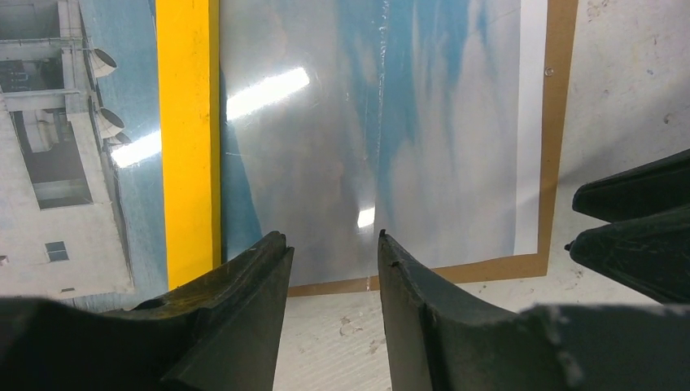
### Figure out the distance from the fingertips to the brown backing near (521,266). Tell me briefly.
Close to 5.2 inches.

